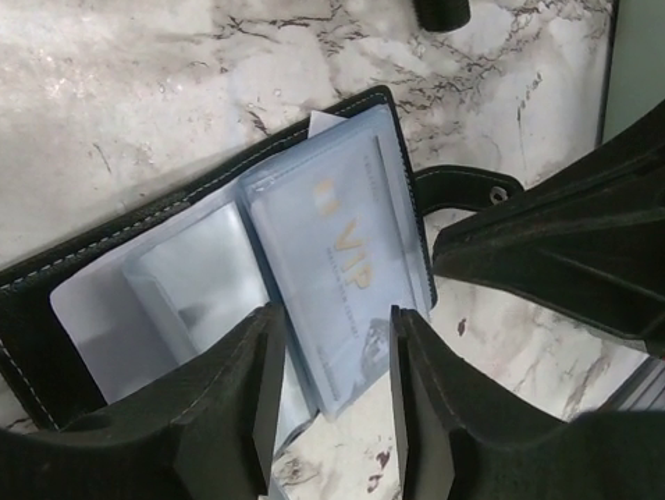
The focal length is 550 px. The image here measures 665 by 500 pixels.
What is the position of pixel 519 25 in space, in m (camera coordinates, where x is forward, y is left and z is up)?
(0.290, -0.102, 0.122)

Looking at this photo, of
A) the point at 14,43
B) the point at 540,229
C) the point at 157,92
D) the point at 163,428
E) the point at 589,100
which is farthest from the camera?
the point at 589,100

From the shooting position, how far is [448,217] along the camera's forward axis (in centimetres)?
26.3

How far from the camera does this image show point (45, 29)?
5.17 inches

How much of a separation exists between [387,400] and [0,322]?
0.541ft

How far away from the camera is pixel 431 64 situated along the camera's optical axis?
238mm

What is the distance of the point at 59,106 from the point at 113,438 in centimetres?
10.1

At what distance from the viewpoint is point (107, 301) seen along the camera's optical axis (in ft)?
0.44

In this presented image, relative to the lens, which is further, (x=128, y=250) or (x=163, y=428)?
(x=128, y=250)

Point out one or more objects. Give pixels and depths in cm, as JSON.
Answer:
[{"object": "cards", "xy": [335, 247], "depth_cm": 18.7}]

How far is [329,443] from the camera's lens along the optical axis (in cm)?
22.2

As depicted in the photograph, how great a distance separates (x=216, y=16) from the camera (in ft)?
0.53

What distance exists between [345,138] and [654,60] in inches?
11.50

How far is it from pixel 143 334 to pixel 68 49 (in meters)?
0.07

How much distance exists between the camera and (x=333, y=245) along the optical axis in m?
0.19

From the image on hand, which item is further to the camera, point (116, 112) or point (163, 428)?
point (116, 112)

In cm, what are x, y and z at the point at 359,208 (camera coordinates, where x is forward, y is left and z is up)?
(19.2, -1.0, 1.5)

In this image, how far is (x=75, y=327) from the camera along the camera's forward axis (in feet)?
0.43
